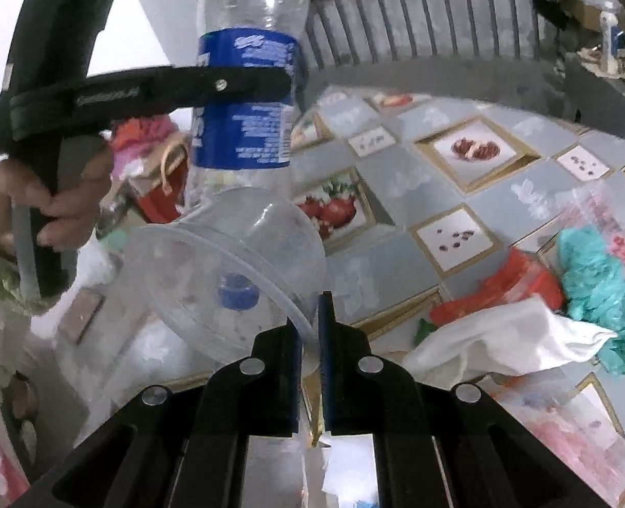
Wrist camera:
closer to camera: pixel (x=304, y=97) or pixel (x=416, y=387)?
Pixel (x=416, y=387) is the nearer one.

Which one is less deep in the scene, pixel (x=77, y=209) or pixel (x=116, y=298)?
Pixel (x=77, y=209), I think.

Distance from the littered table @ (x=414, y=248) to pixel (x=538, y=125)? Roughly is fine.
The distance is about 28 cm.

